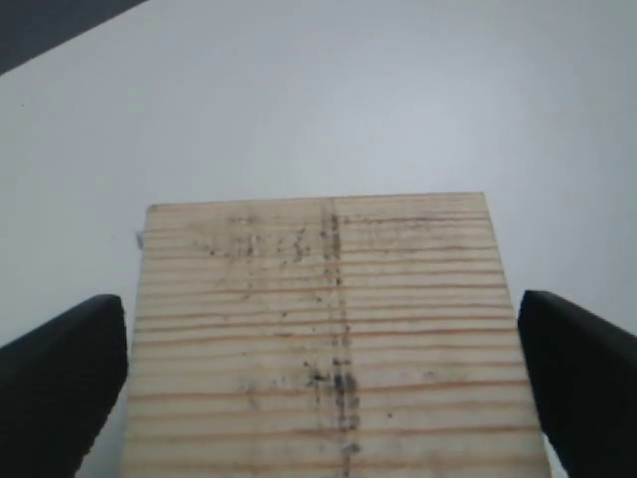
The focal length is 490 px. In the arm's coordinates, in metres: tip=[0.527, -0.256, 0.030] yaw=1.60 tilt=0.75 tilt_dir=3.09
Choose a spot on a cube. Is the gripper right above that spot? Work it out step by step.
Cube: at (318, 330)
Where the gripper would land: (323, 347)
Offset right in the image: about -0.003 m
Offset up in the image: about 0.001 m
Image right, in the arm's axes = (cos(yaw), sin(yaw)) = (cos(1.60), sin(1.60)) = (-0.029, 1.000)
Image up, in the arm's axes = (-sin(yaw), cos(yaw)) = (-1.000, -0.029)
Move = offset right * image right + offset up * image up = -0.003 * (-0.029, 1.000) + 0.001 * (-1.000, -0.029) = (-0.001, -0.003) m
New position = tip + move = (0.527, -0.256) + (-0.001, -0.003) = (0.526, -0.259) m
Length of the move = sqrt((-0.001)^2 + (-0.003)^2) = 0.003 m
Lined up (within 0.02 m)? 0.003 < 0.02, so yes
